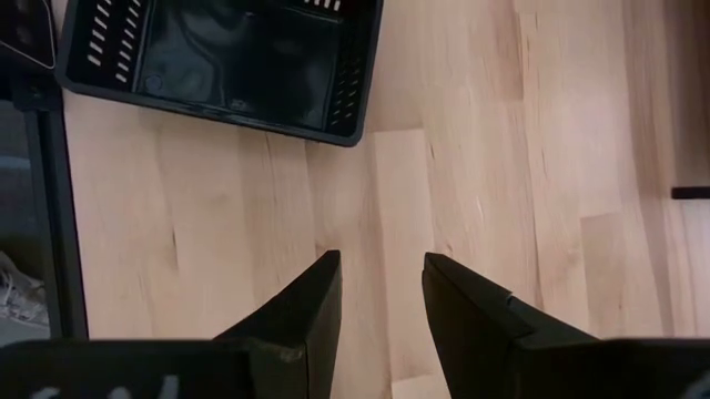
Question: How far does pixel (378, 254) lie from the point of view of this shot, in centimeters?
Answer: The distance from the camera to pixel (378, 254) is 27.0 cm.

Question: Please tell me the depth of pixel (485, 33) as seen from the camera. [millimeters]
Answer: From the lens, pixel (485, 33) is about 292 mm away.

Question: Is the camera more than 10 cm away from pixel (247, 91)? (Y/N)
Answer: Y

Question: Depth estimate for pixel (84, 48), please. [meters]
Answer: Pixel (84, 48) is at a depth of 0.185 m.

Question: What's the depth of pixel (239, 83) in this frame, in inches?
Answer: The distance between the lens and pixel (239, 83) is 9.7 in.

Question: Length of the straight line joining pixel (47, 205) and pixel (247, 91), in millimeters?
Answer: A straight line from pixel (47, 205) to pixel (247, 91) would be 144 mm long.

